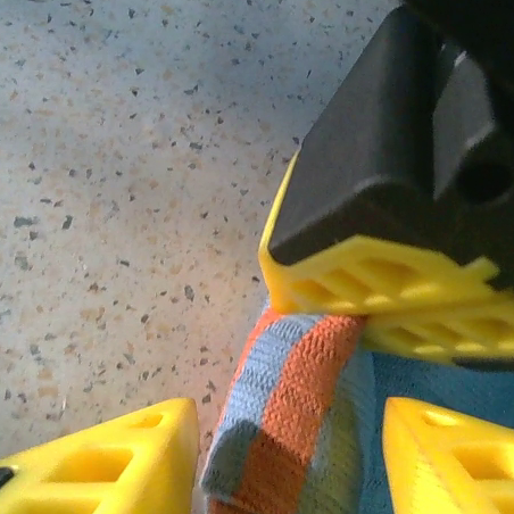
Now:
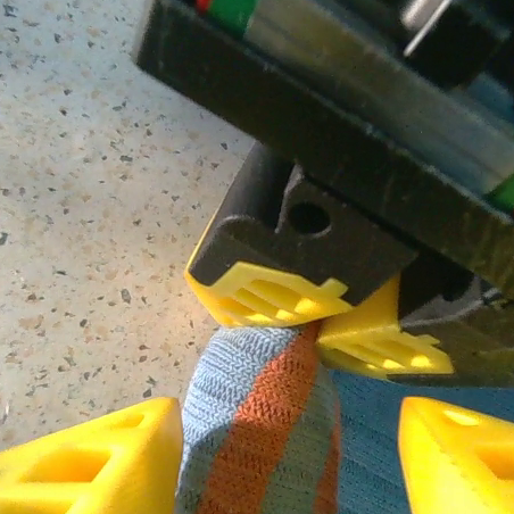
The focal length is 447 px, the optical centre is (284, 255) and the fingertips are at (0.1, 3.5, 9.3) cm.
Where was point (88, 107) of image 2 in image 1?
[159, 89]
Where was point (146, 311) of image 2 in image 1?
[209, 310]
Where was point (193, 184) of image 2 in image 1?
[263, 179]
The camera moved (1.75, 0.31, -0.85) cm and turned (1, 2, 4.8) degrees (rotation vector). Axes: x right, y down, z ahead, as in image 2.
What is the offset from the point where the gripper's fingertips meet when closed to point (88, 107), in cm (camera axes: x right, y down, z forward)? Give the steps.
Match in image 1: (159, 89)
Lens distortion: small
Without the rotation = (159, 89) rotated by (-1, -2, -4.8) degrees = (130, 108)
Shift in x = 130 - 88 = 42 px
Pixels from centre = 130 - 284 = -154 px
Depth = (focal length * move right - pixels from centre * move ahead) / shift = (447 * 1.75 - (-154) * (-0.85)) / 42 = (782.25 - 130.9) / 42 = 651.35 / 42 = 15.5 cm
Right of the camera = (x - centre x) * depth / focal length = (88 - 284) * 15.5 / 447 = -6.8 cm
Down from the camera = (y - centre y) * depth / focal length = (107 - 255) * 15.5 / 447 = -5.1 cm
From the fingertips = (right, down, depth) - fingertips = (-6.8, -5.1, 15.5) - (0.1, 3.5, 9.3) = (-6.9, -8.6, 6.2) cm
Would the fingertips close on that exact spot? no
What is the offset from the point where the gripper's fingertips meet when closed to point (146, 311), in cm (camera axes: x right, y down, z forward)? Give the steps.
Match in image 1: (209, 310)
Lens distortion: small
Without the rotation = (209, 310) rotated by (-1, -2, -4.8) degrees = (198, 325)
Shift in x = 198 - 146 = 52 px
Pixels from centre = 198 - 284 = -86 px
Depth = (focal length * move right - pixels from centre * move ahead) / shift = (447 * 1.75 - (-86) * (-0.85)) / 52 = (782.25 - 73.1) / 52 = 709.15 / 52 = 13.6 cm
Right of the camera = (x - centre x) * depth / focal length = (146 - 284) * 13.6 / 447 = -4.2 cm
Down from the camera = (y - centre y) * depth / focal length = (311 - 255) * 13.6 / 447 = 1.7 cm
From the fingertips = (right, down, depth) - fingertips = (-4.2, 1.7, 13.6) - (0.1, 3.5, 9.3) = (-4.3, -1.8, 4.3) cm
Would the fingertips close on that exact spot? no
